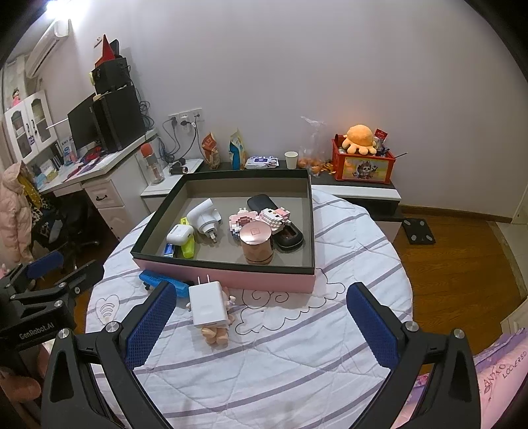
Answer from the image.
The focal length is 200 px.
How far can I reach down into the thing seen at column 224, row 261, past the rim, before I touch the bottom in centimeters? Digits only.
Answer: 5.3
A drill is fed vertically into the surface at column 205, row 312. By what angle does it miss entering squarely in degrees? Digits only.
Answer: 8
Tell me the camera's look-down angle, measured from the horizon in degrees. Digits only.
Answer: 41
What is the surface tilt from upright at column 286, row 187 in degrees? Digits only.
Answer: 17
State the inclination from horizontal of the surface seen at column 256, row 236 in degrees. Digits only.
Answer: 4
